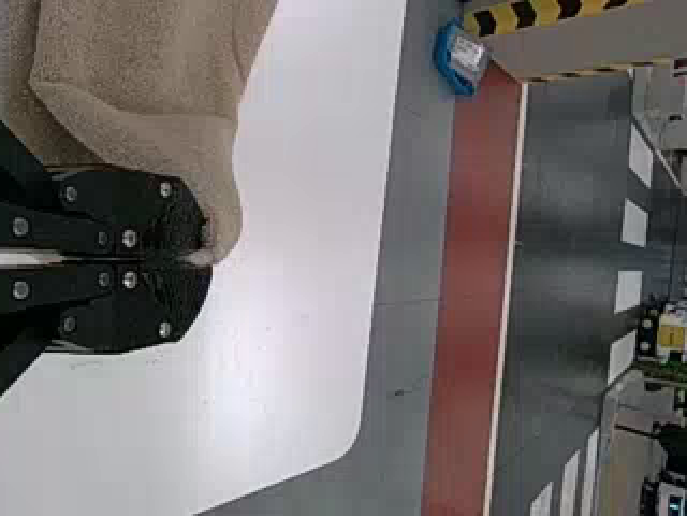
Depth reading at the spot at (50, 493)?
32cm
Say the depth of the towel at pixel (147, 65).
32cm
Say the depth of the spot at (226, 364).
41cm
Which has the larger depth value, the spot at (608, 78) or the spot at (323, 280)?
the spot at (608, 78)
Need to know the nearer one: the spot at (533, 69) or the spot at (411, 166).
the spot at (411, 166)
